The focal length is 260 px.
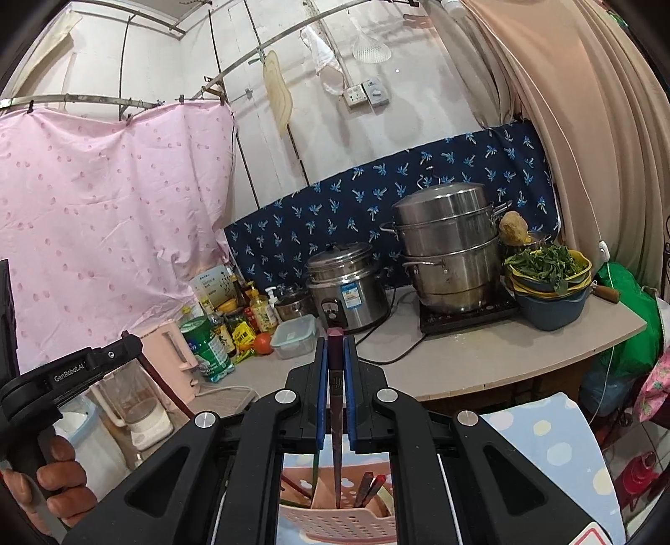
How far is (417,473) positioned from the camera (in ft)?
0.144

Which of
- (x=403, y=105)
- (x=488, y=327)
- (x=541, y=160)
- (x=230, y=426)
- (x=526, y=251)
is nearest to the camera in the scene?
(x=230, y=426)

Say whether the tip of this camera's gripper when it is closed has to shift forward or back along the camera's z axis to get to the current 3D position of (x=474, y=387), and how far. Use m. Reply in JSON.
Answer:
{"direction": "forward", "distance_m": 0.306}

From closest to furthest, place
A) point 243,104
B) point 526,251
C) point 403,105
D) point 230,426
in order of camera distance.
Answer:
1. point 230,426
2. point 526,251
3. point 403,105
4. point 243,104

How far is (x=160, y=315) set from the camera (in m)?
0.796

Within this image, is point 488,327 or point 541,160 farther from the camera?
point 541,160

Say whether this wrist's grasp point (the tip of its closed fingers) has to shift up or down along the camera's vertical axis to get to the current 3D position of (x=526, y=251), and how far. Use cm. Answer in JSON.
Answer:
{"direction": "up", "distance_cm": 10.5}

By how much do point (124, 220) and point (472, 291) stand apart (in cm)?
114.1

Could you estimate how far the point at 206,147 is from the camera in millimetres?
991

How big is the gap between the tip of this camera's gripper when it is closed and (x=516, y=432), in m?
0.419

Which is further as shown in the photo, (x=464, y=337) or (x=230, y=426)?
(x=464, y=337)

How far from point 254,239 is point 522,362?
1134 mm

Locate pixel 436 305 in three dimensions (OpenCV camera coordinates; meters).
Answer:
(0.270, 0.065, 0.667)

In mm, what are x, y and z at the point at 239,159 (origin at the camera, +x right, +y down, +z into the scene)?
(-495, -621, 1156)

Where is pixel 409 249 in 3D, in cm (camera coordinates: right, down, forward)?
(19.1, -8.4, 66.1)

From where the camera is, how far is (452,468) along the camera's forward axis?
0.053 metres

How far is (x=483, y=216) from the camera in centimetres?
54.4

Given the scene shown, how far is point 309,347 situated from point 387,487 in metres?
0.579

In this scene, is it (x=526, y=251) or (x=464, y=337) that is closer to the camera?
(x=526, y=251)

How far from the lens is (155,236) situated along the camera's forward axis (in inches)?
33.06

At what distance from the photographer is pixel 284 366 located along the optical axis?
0.767 meters

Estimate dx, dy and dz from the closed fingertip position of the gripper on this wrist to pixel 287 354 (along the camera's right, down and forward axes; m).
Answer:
(-0.160, 0.196, 0.670)

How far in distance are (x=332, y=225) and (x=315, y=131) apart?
1.491ft

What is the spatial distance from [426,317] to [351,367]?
0.642m

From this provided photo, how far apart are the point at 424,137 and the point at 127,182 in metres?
1.210

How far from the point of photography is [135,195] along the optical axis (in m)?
0.737

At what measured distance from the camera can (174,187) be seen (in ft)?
2.896
